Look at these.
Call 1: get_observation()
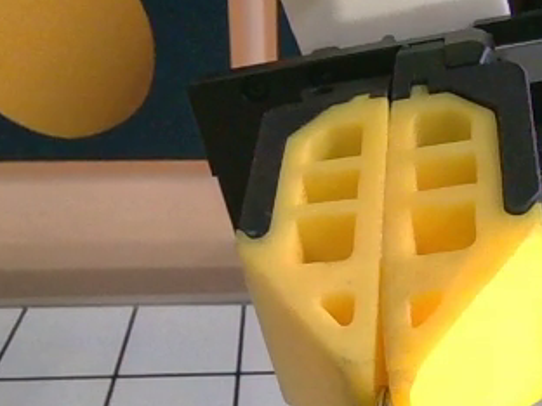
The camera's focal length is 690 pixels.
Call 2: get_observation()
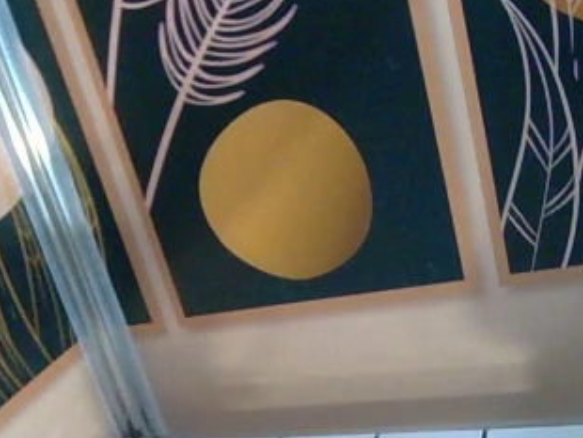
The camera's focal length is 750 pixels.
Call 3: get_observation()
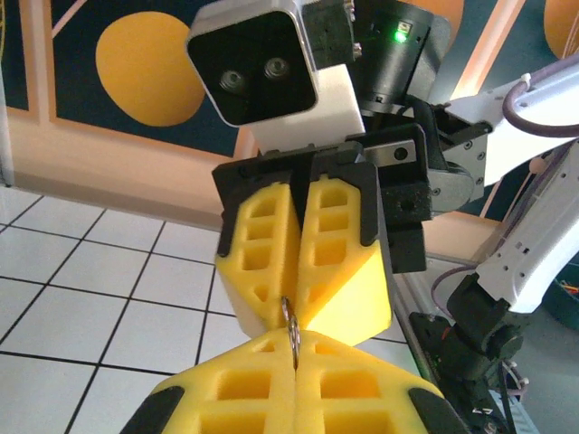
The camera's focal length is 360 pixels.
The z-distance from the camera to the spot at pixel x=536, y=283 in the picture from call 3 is 0.40 meters.
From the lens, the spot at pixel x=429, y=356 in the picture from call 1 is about 0.09 meters away.
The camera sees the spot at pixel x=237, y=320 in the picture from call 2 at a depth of 0.80 meters.
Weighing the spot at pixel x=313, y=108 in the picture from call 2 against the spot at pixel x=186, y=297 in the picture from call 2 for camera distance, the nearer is the spot at pixel x=313, y=108 in the picture from call 2.
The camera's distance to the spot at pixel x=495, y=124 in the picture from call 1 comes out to 0.12 meters.
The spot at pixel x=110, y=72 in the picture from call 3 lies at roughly 0.58 meters from the camera.
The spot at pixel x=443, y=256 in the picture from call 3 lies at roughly 0.80 meters from the camera.
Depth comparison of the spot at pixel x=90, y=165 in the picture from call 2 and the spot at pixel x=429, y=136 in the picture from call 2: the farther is the spot at pixel x=90, y=165 in the picture from call 2.
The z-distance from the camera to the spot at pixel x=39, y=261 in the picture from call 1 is 0.74 meters.
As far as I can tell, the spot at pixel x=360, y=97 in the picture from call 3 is 0.21 meters from the camera.
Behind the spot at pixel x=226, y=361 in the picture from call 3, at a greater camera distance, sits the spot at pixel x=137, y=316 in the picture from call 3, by 0.37 meters.
